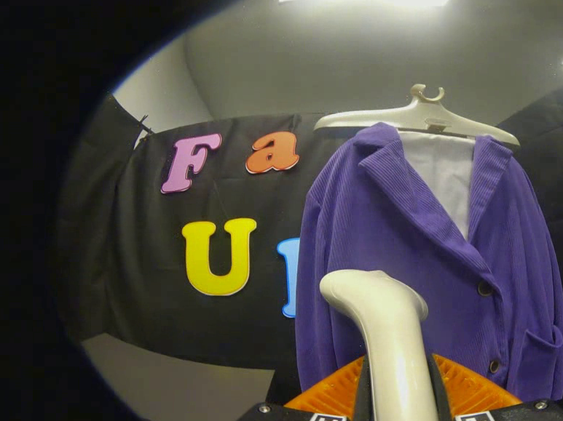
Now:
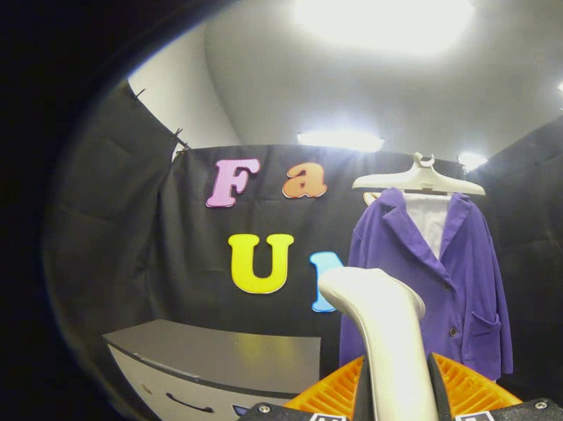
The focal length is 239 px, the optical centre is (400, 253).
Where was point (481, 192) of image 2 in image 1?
[515, 142]
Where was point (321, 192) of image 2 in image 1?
[291, 163]
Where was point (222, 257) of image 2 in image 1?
[176, 251]
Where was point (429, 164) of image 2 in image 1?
[436, 99]
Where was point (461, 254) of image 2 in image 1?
[503, 229]
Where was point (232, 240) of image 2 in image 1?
[186, 230]
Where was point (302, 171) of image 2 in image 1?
[270, 142]
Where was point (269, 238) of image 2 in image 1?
[227, 225]
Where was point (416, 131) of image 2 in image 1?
hidden
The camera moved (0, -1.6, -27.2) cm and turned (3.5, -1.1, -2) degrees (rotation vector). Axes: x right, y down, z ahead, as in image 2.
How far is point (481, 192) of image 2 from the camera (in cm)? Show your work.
Match in image 1: (515, 142)
Lens distortion: too large to triangulate
Depth by eye ~ 69.7 cm
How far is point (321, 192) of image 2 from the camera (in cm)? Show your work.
Match in image 1: (291, 163)
Lens distortion: too large to triangulate
Depth by eye ~ 113.1 cm
